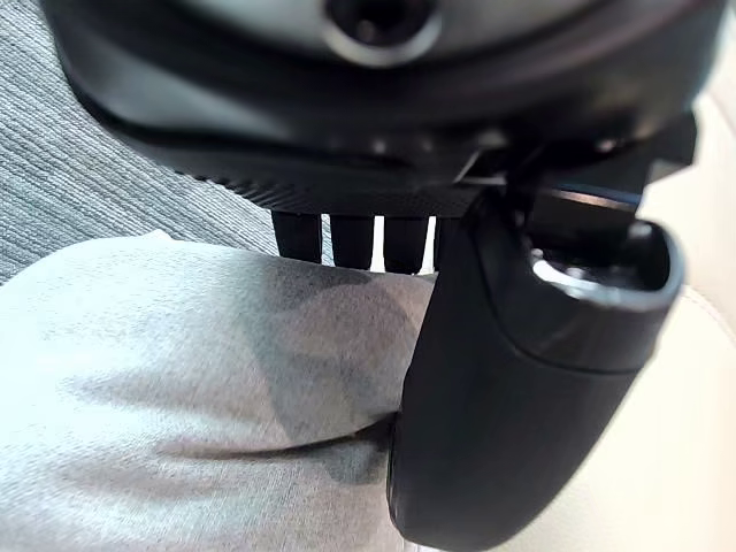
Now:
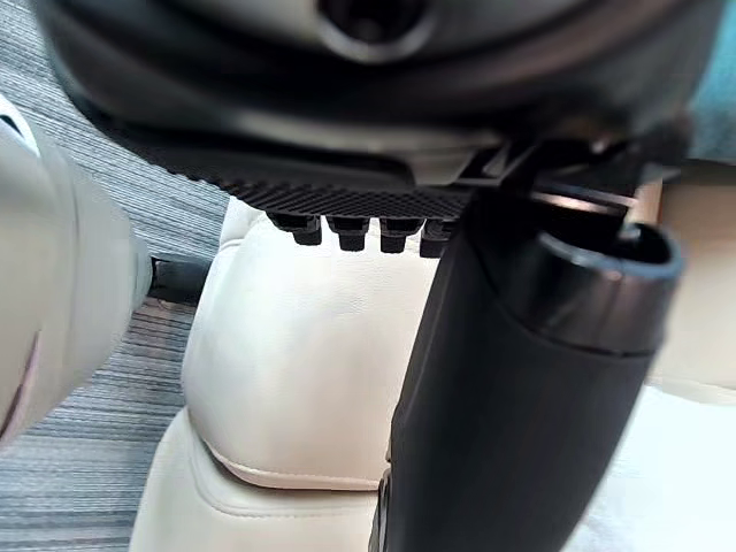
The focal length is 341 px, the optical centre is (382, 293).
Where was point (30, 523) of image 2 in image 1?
out of view
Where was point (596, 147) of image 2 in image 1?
on the gripper
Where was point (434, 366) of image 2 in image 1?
on the gripper
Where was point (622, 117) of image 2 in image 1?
on the gripper
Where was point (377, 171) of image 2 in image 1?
on the gripper
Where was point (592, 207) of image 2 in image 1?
moved
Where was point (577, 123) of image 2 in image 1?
on the gripper
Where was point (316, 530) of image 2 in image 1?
out of view
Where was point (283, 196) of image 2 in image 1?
on the gripper
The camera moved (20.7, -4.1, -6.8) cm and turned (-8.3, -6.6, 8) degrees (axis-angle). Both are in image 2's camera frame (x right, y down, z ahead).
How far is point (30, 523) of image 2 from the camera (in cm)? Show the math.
In image 1: out of view, so can't triangulate
Estimated depth ≈ 43.5 cm
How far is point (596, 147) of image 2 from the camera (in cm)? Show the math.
In image 1: it moves with the camera, so can't triangulate
Estimated depth ≈ 4.6 cm
